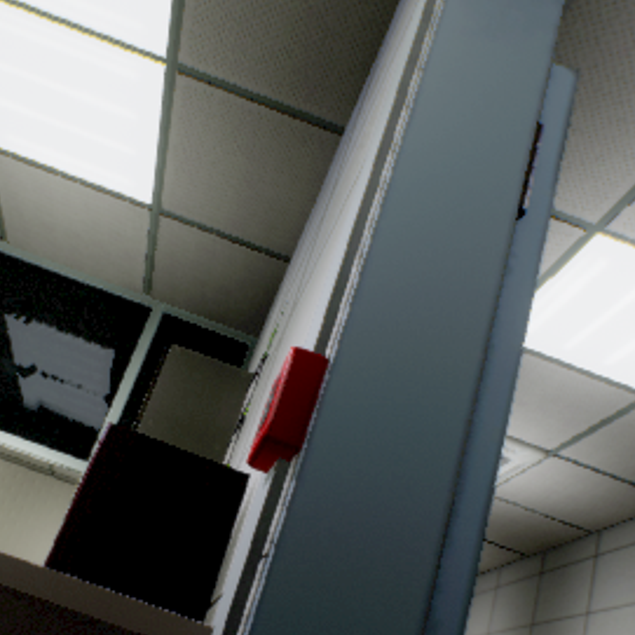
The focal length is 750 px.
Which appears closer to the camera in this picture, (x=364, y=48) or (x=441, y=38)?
(x=441, y=38)

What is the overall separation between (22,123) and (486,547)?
557 centimetres

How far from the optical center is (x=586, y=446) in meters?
5.18

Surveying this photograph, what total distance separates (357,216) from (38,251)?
166 inches

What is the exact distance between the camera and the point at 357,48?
3.18m

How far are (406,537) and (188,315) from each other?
14.1 ft

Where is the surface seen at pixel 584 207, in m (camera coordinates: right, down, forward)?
(1.12, -0.43, 3.54)

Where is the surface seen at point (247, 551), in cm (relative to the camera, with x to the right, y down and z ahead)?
(-9, 30, 92)

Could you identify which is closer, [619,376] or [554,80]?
[554,80]

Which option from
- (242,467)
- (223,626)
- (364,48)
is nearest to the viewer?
(223,626)

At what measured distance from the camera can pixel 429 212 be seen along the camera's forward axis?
1181mm

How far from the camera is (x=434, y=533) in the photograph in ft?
3.06

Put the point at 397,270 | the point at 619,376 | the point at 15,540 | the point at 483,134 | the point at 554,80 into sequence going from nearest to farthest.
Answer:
the point at 397,270, the point at 483,134, the point at 554,80, the point at 619,376, the point at 15,540

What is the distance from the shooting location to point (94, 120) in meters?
3.84

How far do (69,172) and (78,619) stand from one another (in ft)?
11.8

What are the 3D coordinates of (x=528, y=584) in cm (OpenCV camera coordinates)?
(195, 252, 694)

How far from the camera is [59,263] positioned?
5.01m

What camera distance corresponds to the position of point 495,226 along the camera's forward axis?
3.94ft

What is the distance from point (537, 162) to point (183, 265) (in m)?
3.44

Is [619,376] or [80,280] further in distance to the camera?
[80,280]

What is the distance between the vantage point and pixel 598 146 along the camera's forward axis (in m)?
3.28

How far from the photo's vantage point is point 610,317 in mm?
4080

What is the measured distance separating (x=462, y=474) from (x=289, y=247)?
10.6 feet
